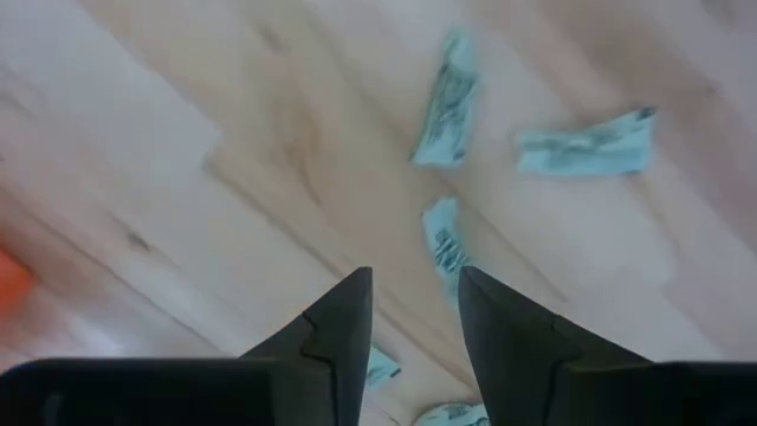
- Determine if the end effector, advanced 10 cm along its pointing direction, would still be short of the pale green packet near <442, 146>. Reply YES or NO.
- NO
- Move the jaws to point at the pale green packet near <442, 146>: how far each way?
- Move 1.6 cm right and 2.6 cm up to align with the pale green packet near <442, 146>.
